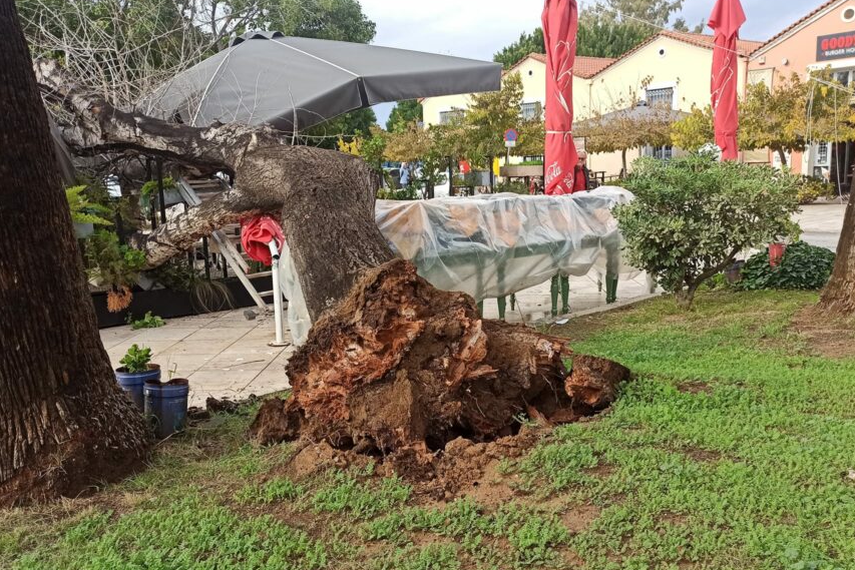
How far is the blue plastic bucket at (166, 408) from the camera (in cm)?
421.1
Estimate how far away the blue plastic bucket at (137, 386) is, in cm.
427.3
